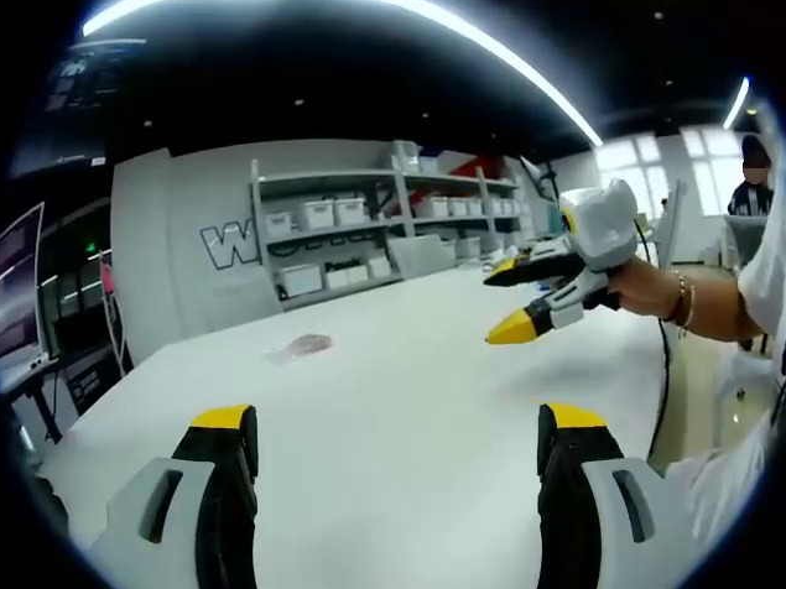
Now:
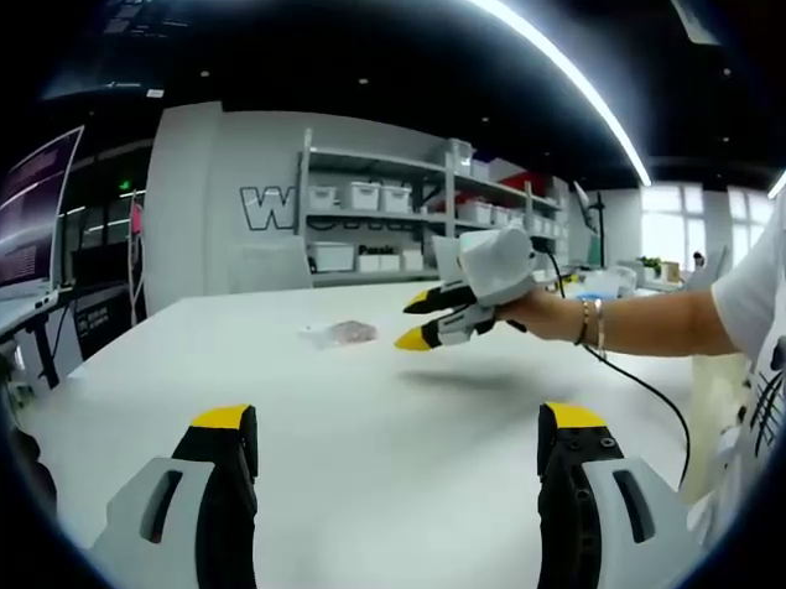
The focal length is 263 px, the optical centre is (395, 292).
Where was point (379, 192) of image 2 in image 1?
[333, 207]
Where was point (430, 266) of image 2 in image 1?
[396, 270]
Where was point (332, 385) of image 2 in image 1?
[287, 393]
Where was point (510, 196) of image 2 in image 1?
[463, 184]
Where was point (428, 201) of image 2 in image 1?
[384, 206]
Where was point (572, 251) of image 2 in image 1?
[536, 225]
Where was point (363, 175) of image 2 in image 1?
[315, 194]
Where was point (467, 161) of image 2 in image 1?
[414, 159]
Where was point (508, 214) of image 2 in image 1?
[465, 203]
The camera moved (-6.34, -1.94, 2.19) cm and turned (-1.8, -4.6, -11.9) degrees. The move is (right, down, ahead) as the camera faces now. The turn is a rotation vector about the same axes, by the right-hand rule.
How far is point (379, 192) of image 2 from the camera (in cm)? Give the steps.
In image 1: (333, 207)
Lens distortion: small
Corrected for the turn = (333, 207) rotated by (1.8, 4.6, 11.9) degrees = (374, 190)
Disparity in x = 374 - 379 = -5 px, too small to triangulate
Estimated depth ~ 234.8 cm
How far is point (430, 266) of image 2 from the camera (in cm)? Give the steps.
In image 1: (396, 270)
Lens distortion: small
Corrected for the turn = (396, 270) rotated by (1.8, 4.6, 11.9) degrees = (422, 264)
Disparity in x = 422 - 430 = -8 px, too small to triangulate
Estimated depth ~ 301.2 cm
